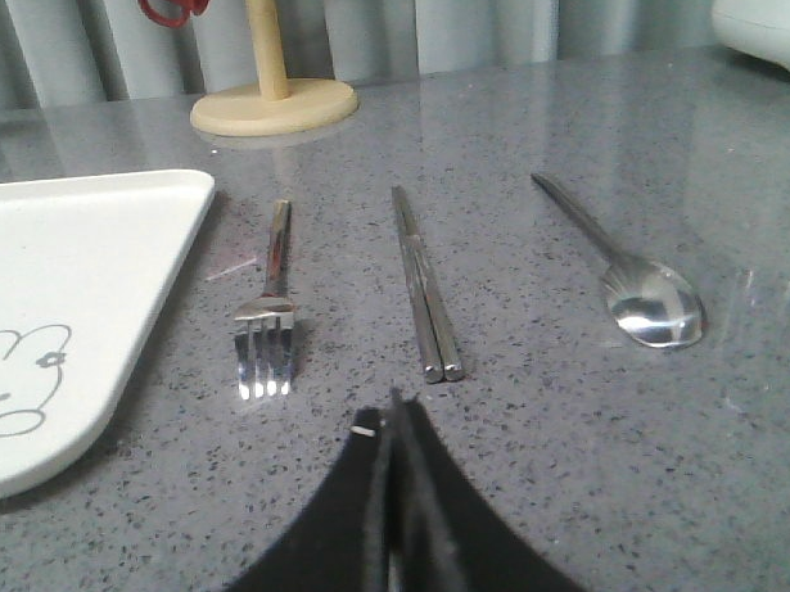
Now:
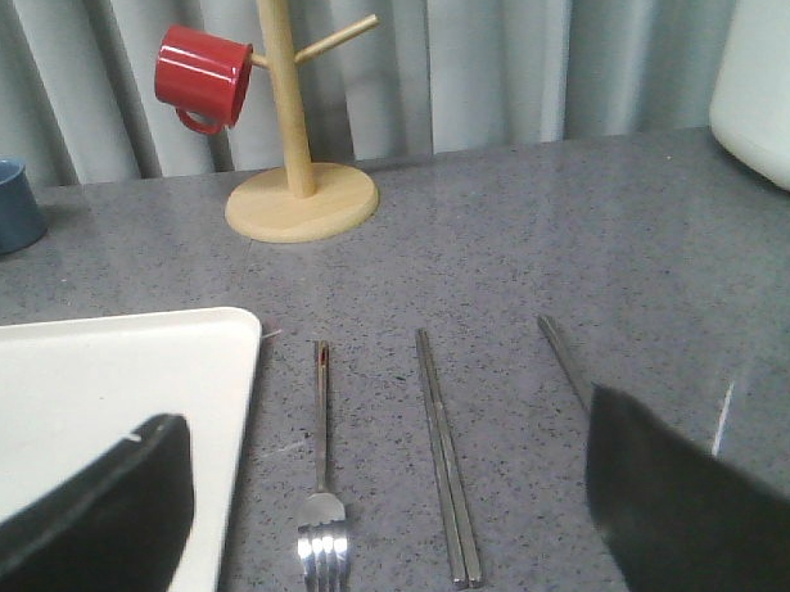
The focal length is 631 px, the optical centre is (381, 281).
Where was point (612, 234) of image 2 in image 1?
[612, 116]
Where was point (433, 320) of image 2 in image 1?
[413, 182]
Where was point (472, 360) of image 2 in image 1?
[455, 207]
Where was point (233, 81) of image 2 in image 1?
out of view
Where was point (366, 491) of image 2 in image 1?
[325, 308]
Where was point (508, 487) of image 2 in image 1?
[495, 299]
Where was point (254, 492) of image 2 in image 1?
[190, 314]
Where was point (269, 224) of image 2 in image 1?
[236, 117]
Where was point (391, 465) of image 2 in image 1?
[356, 288]
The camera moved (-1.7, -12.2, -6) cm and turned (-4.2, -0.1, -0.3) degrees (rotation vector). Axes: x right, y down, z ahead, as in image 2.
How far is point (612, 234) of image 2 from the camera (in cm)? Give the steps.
Same point in image 1: (612, 116)
Lens distortion: small
Without the rotation = (612, 116) rotated by (4.2, 0.1, 0.3) degrees = (619, 67)
Disparity in y = 67 - 234 = -167 px
Pixels from centre = 67 - 281 = -214 px
Depth = (focal length × move down - pixels from centre × move ahead) / disparity = (631 × (-12.2) - (-214) × (-6)) / (-167) = (-7698.2 - 1284) / (-167) = -8982.2 / (-167) = 53.8 cm
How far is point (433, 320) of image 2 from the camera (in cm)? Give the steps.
Same point in image 1: (413, 182)
Lens distortion: small
Without the rotation = (413, 182) rotated by (4.2, 0.1, 0.3) degrees = (415, 134)
Disparity in y = 134 - 320 = -186 px
Pixels from centre = 134 - 281 = -147 px
Depth = (focal length × move down - pixels from centre × move ahead) / disparity = (631 × (-12.2) - (-147) × (-6)) / (-186) = (-7698.2 - 882) / (-186) = -8580.2 / (-186) = 46.1 cm
